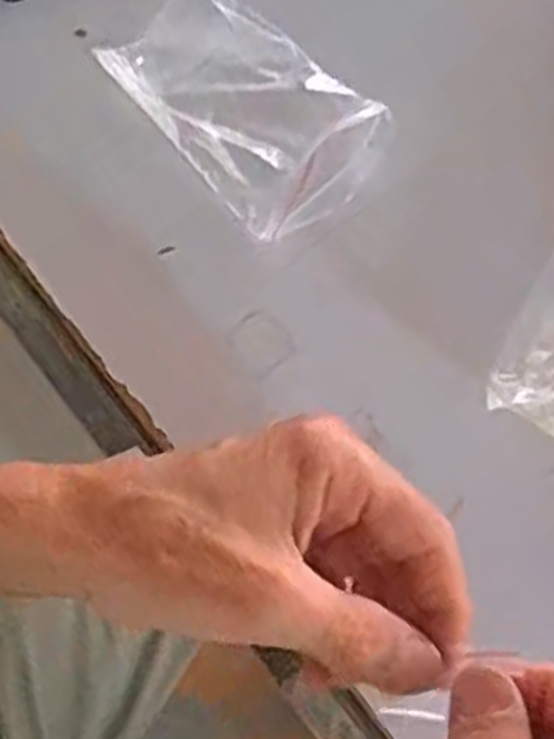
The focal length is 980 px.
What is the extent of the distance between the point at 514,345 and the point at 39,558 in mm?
203

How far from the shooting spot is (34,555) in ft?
0.944

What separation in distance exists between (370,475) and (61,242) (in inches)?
11.62

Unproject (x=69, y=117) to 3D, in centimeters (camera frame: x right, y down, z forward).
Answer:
(-10.1, -11.9, 48.6)

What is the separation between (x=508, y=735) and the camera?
272 millimetres

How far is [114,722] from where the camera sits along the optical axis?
55.8 centimetres

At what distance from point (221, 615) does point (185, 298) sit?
32.7cm

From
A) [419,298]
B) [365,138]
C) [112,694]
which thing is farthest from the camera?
[112,694]

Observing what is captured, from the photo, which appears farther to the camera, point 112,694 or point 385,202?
point 112,694

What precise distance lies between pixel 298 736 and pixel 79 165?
0.753 meters

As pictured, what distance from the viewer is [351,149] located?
43.3 cm

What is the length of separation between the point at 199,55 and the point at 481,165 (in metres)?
0.138

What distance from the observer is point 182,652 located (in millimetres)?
600

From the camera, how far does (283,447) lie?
0.954ft

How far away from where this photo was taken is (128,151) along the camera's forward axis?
0.513 m

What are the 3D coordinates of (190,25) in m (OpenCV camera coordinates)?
(-0.038, -0.144, 0.440)

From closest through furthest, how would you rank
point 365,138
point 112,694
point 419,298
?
point 365,138, point 419,298, point 112,694

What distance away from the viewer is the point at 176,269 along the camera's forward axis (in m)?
0.565

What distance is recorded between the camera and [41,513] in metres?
0.286

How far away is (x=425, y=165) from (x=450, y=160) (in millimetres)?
12

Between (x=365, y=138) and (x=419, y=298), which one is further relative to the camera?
(x=419, y=298)

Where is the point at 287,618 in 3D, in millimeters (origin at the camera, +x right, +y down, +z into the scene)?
(3, 70, 271)

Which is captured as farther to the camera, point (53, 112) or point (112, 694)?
point (112, 694)
